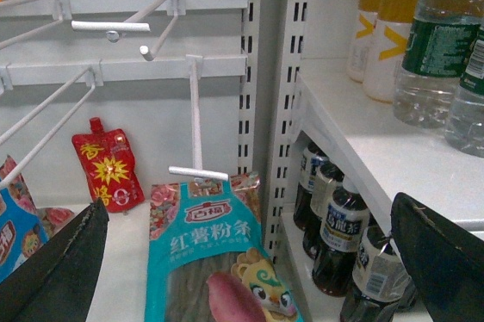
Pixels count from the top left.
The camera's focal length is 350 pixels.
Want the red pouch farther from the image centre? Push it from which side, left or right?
right
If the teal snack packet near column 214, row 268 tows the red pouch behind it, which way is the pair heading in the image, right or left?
right
